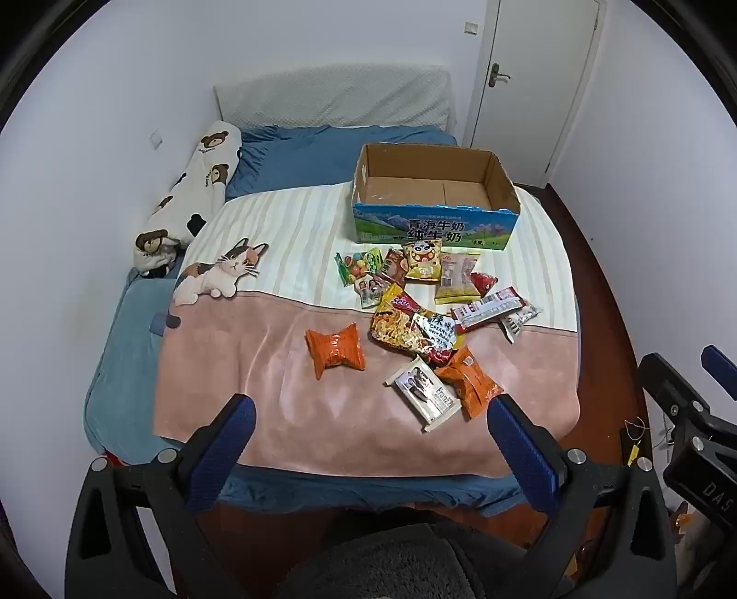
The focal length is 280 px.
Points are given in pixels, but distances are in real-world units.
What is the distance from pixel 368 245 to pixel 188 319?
0.392m

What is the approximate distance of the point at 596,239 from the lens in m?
1.461

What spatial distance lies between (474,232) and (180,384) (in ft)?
2.069

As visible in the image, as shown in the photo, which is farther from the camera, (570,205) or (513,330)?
(570,205)

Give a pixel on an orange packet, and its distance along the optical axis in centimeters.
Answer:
(470, 378), 41.9 centimeters

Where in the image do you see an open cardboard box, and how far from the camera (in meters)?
(500, 177), 0.537 meters

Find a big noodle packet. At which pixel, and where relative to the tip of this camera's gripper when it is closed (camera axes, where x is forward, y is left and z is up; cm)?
[414,334], offset (32.9, -7.6, 0.0)

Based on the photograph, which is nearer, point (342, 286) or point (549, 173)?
point (342, 286)

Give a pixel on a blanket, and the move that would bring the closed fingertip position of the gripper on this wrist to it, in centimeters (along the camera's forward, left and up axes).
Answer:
[276,405], offset (29.7, 15.0, -11.6)

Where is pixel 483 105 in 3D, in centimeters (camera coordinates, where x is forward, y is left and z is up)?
(136.9, -74.7, 134.5)

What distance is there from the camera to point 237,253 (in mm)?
541

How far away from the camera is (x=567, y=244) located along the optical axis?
160.3 cm

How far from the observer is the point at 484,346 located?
1.513ft

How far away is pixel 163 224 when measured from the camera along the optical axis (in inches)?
31.74

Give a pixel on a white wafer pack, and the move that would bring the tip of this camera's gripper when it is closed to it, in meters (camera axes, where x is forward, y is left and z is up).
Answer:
[424, 391], offset (0.292, -0.086, -0.088)

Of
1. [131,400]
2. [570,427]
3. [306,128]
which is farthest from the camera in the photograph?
[306,128]

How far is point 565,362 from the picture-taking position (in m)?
0.438

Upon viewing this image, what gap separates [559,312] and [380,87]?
1.524 meters

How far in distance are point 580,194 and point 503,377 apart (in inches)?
78.10

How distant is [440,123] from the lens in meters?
1.444

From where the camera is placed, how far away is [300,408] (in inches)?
16.92

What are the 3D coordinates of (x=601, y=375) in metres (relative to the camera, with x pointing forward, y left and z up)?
(1.130, -1.265, -0.342)
